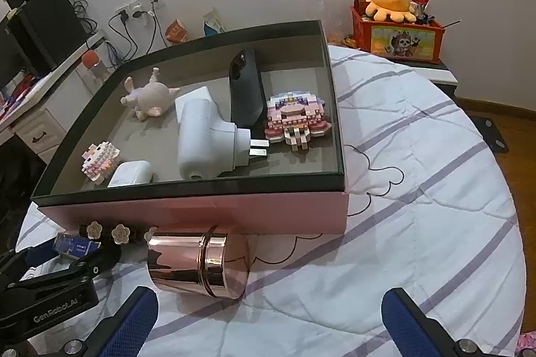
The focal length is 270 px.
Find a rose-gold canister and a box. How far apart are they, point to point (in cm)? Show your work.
Rose-gold canister: at (208, 262), depth ≈ 13.9 cm
Box: at (402, 41), depth ≈ 71.6 cm
Offset in the image plane ≈ 81.7 cm
Depth offset = 71.6 − 13.9 = 57.7 cm
Total distance = √(offset in the image plane² + depth offset²) = √(81.7² + 57.7²) = 100.0 cm
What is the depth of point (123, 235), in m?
0.19
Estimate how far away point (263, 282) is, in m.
0.17
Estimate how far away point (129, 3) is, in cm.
79.0
